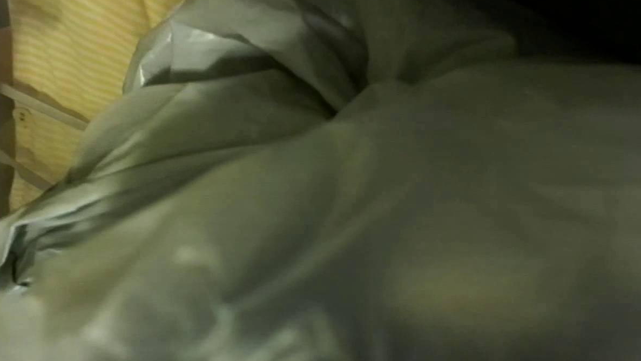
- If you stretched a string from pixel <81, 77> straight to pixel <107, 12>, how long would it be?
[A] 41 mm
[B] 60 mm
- B
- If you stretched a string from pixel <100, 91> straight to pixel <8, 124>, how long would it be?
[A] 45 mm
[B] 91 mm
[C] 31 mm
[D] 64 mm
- B
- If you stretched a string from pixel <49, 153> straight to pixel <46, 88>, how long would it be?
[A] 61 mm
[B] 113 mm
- A
